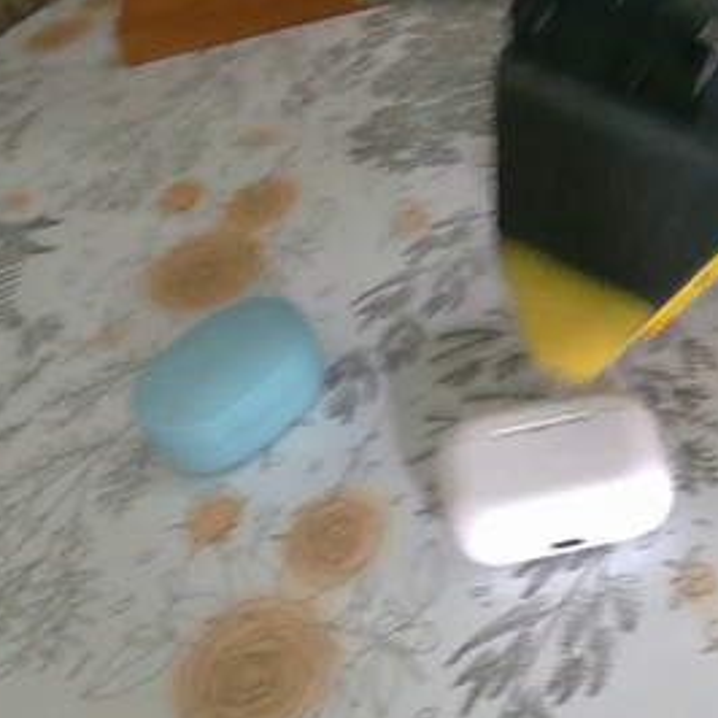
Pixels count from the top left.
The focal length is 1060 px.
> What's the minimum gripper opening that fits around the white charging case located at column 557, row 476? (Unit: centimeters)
I'd estimate 3.9 centimeters.
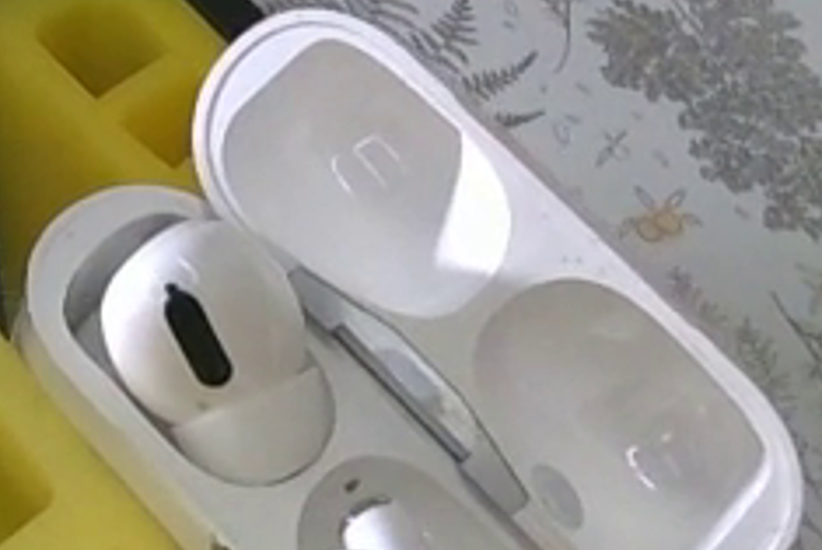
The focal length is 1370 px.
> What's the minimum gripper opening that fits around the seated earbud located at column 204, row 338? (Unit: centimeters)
I'd estimate 1.4 centimeters.
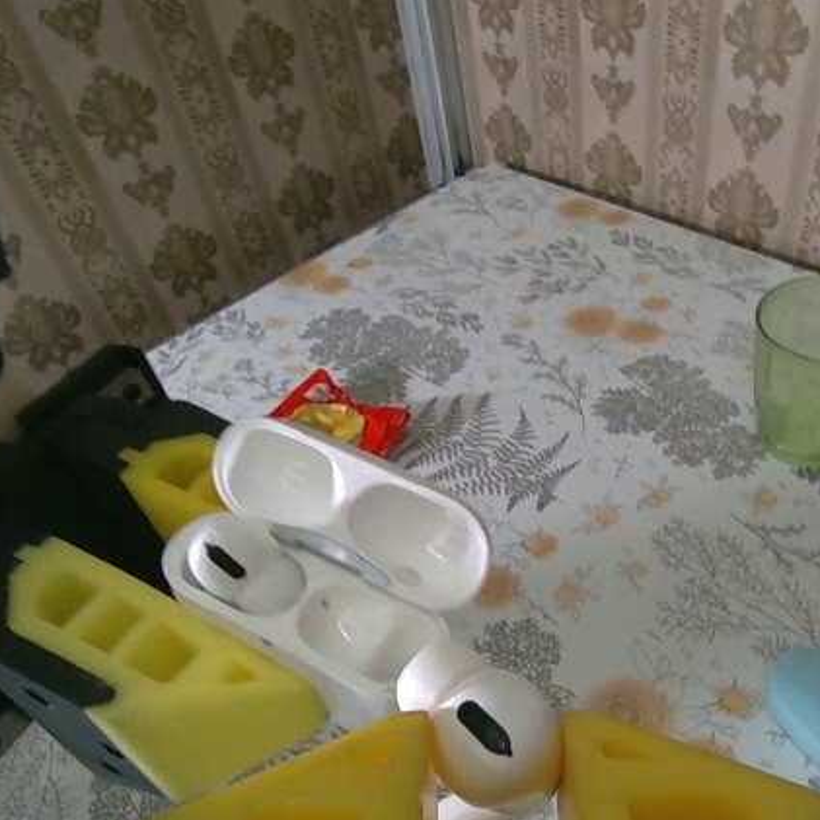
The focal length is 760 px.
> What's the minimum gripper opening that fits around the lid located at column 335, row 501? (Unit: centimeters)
I'd estimate 2.2 centimeters.
